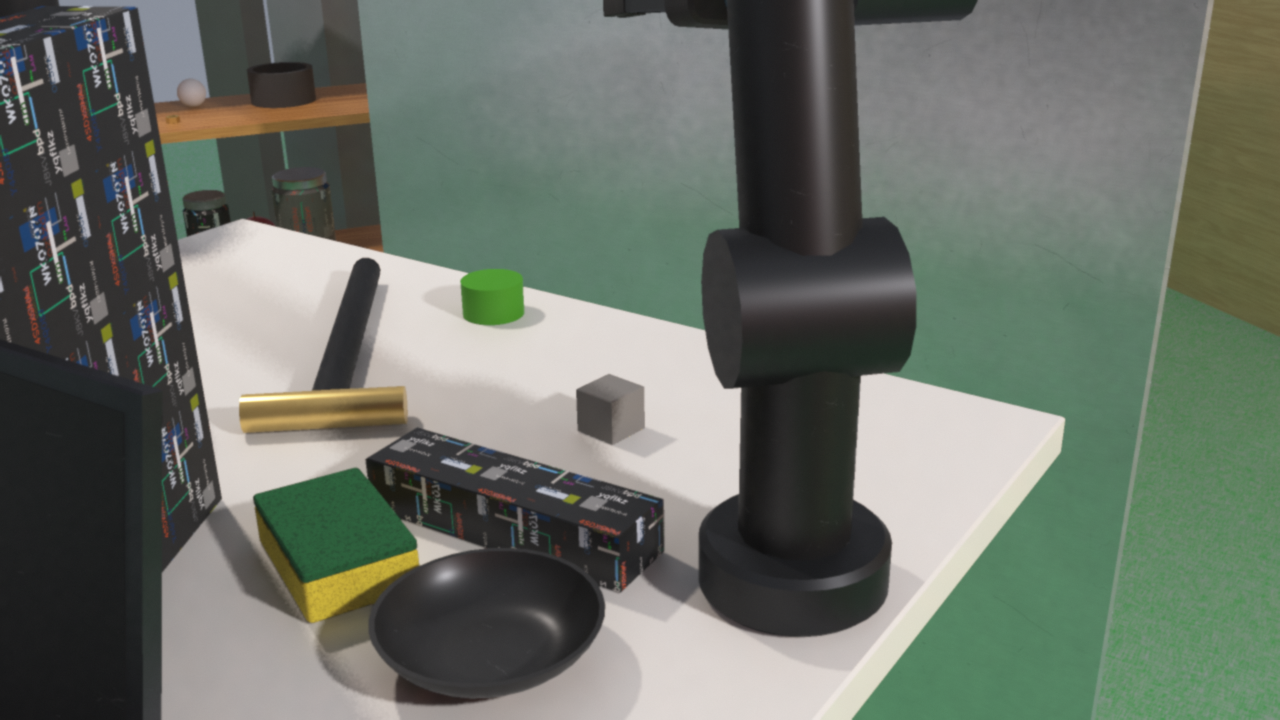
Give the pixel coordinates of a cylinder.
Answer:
[492,296]

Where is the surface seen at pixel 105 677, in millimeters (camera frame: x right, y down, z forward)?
(-191, 113, 452)

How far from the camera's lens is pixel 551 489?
2.370ft

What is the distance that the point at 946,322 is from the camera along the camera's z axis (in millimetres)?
1128

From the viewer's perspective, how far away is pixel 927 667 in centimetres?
127.3

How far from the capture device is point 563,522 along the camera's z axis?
692 mm

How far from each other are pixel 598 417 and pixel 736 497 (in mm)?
161

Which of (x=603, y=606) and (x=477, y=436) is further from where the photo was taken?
(x=477, y=436)

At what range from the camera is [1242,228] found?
338.5 cm

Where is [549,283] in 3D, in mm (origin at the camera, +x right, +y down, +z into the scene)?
(-99, -84, 1383)

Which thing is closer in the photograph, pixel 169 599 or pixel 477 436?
pixel 169 599

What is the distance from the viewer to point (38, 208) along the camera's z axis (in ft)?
1.914

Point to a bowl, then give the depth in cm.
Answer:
(487, 621), 66.1 cm

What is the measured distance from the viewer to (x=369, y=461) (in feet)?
2.490

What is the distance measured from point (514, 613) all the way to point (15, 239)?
30.1cm

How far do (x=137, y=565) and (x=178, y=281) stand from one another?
1.062ft

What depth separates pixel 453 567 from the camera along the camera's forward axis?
2.222 ft

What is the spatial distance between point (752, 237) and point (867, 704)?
866 millimetres

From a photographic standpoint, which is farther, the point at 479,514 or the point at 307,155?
the point at 307,155
